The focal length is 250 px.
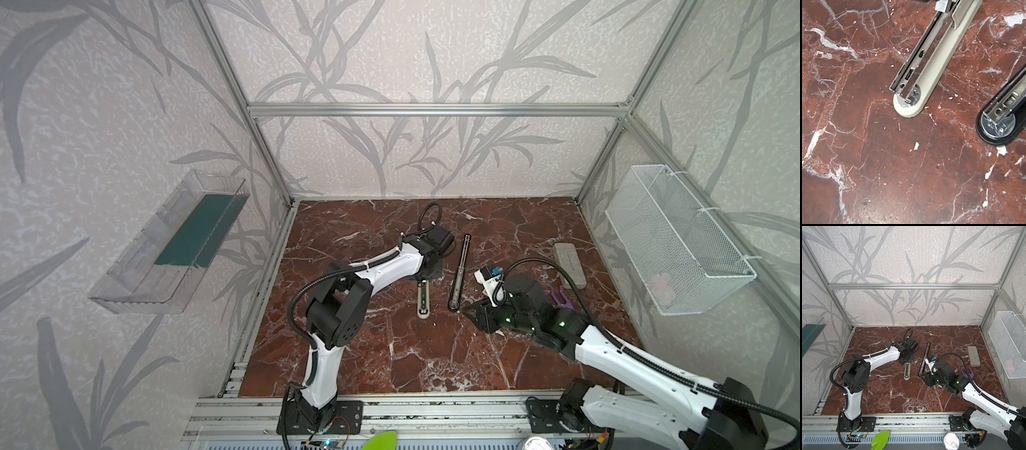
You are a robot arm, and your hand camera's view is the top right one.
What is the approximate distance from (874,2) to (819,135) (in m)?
0.184

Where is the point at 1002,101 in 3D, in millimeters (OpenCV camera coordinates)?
(72, -8, 209)

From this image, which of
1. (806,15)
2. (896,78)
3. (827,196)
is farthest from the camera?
(806,15)

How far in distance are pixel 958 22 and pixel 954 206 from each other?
17.2 cm

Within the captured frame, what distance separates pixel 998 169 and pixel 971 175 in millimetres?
25

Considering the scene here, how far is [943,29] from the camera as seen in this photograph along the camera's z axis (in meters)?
0.278

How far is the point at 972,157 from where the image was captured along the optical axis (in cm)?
23.9

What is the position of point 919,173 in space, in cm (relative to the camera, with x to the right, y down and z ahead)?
(0.5, 5.7, 25.5)

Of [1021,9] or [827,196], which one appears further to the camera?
[827,196]

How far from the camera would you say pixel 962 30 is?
0.874 feet

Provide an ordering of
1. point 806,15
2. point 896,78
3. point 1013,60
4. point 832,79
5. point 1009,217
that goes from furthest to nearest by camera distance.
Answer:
point 806,15 → point 832,79 → point 896,78 → point 1013,60 → point 1009,217

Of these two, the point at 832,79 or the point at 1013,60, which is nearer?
the point at 1013,60

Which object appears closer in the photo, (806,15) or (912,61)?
(912,61)

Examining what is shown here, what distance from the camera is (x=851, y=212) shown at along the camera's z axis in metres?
0.274

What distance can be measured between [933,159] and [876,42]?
0.160 m

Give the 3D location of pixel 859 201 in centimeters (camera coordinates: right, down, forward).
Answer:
(-5.9, 8.8, 27.4)

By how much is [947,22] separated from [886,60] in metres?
0.085

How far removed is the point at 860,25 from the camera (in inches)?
13.41

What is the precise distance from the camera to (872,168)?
277 mm

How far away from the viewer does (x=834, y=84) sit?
331mm

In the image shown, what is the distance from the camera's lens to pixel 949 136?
0.827 ft

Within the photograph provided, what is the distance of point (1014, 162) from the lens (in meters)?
0.224

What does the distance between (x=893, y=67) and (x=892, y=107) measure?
4.6 cm
